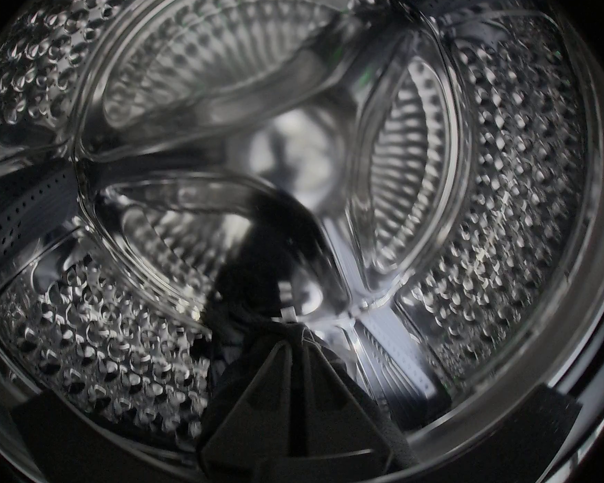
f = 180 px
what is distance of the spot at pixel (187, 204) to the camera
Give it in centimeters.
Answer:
16.6
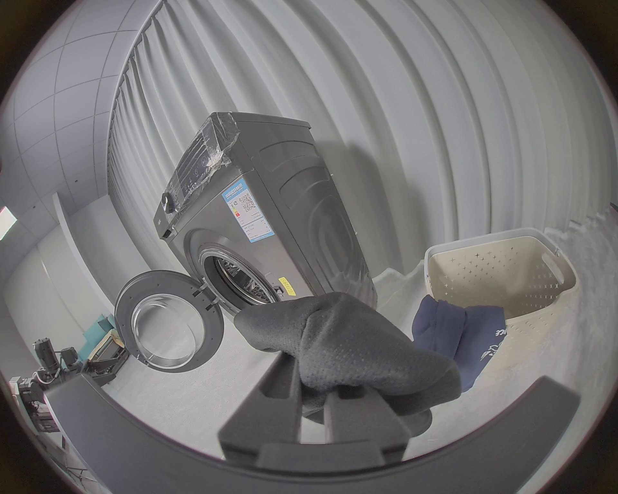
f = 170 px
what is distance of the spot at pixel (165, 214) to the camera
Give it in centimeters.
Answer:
41.2
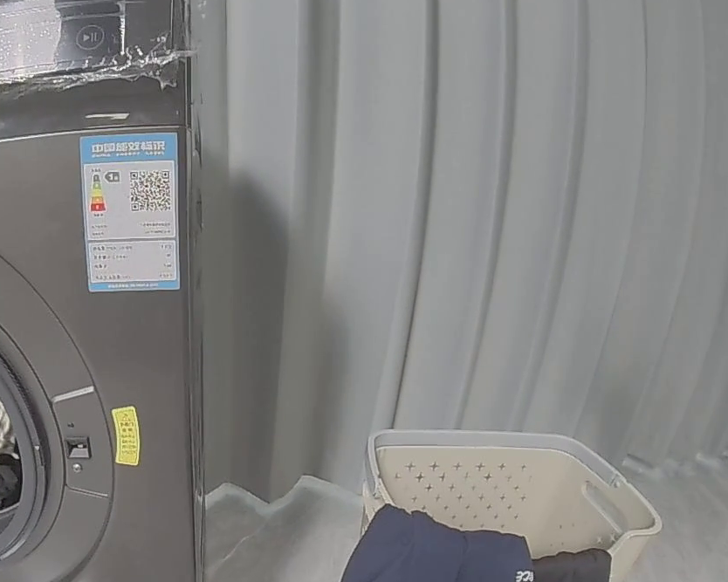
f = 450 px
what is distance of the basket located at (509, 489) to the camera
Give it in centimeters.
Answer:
73.0
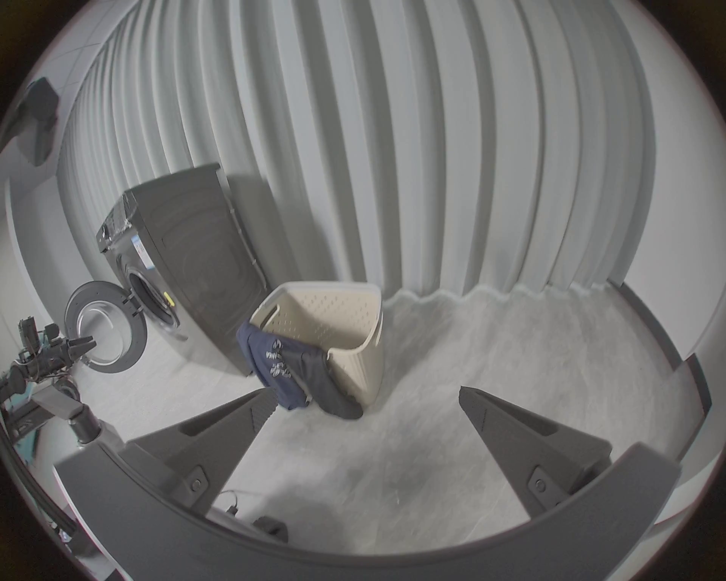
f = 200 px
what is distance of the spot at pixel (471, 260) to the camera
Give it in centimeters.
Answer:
84.1
